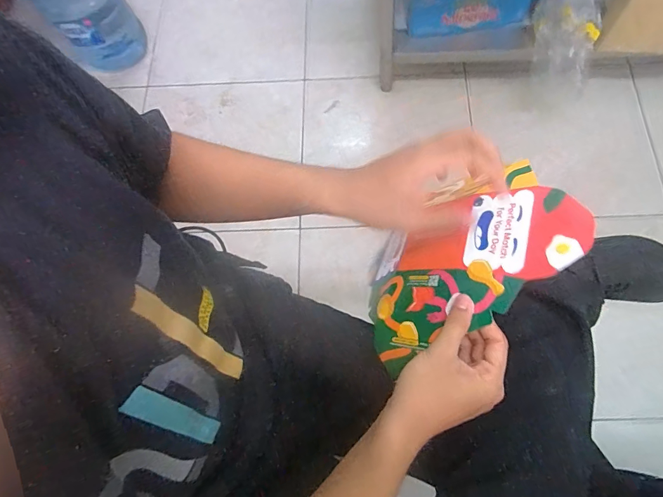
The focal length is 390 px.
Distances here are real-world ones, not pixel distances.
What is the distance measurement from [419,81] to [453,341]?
4.272ft

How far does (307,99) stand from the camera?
1458 mm

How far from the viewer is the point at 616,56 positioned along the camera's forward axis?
1327 millimetres

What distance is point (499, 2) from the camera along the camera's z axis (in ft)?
4.20

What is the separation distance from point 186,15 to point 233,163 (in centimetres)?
179.1

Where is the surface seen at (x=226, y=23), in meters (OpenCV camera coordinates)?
(-0.448, -0.981, 1.763)

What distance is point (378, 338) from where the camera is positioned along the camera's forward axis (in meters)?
0.42

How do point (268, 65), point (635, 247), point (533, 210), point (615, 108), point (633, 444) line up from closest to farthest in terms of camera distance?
point (533, 210) < point (635, 247) < point (633, 444) < point (615, 108) < point (268, 65)

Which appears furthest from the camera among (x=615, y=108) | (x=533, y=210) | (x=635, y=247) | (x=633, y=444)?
(x=615, y=108)

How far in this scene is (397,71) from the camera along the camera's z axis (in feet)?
4.55

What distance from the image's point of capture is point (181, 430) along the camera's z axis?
0.30 m

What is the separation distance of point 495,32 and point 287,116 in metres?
0.76

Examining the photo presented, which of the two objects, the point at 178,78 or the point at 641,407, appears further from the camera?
the point at 178,78

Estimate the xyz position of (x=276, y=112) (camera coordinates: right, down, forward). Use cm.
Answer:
(-19.5, -49.5, 145.9)

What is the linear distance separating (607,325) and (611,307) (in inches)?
2.48

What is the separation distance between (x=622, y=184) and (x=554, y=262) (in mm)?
1232

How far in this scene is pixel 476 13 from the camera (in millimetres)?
1266

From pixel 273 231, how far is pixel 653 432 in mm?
1312

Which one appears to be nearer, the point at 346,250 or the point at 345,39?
the point at 346,250

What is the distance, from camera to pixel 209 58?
1.67 m

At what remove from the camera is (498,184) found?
0.39m

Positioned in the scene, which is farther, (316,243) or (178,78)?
(178,78)

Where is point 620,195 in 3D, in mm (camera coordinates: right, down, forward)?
(970, -178, 1241)
